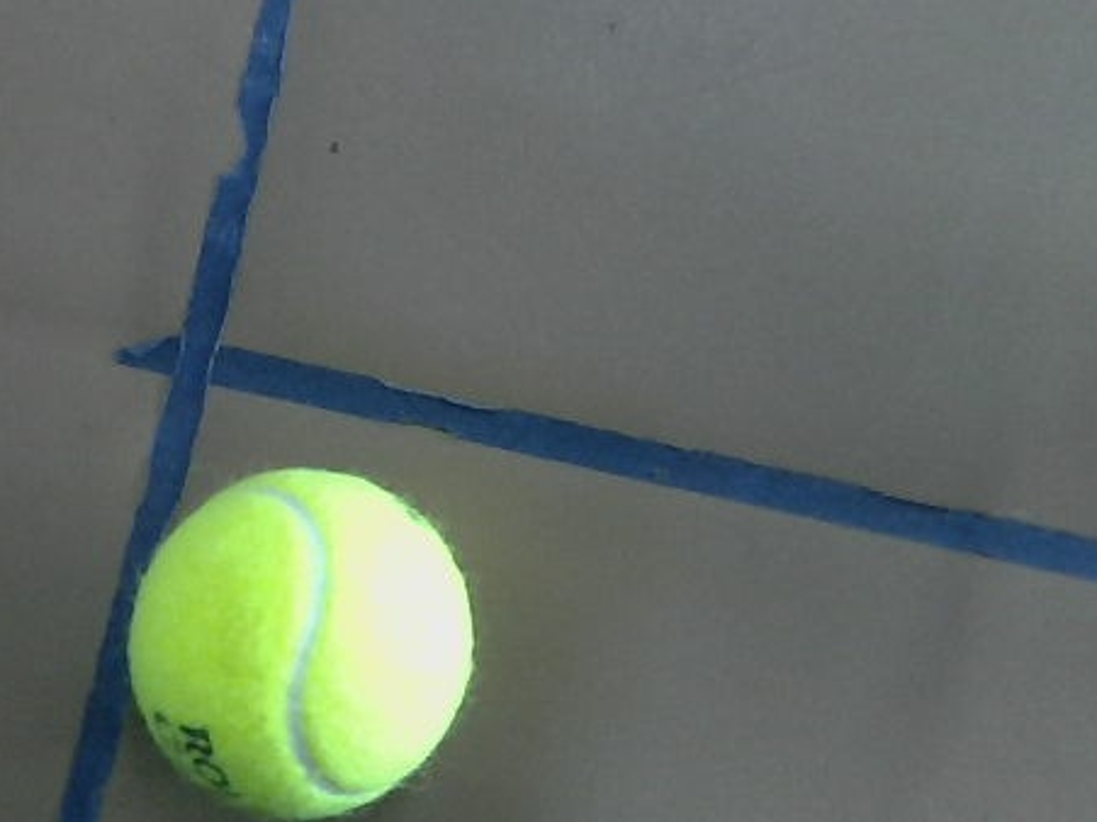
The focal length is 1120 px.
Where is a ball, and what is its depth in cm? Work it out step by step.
Location: (300, 631)
Endpoints: (213, 790), (391, 493)
Span in the image = √((391 - 213)² + (790 - 493)²) = 346 px
Real span ≈ 6.4 cm
Distance = focal length · real span / span in the image = 1120 · 6.4 / 346 = 20.7 cm
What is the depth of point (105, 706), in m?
0.268
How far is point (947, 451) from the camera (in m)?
0.266
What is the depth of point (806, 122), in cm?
27.4
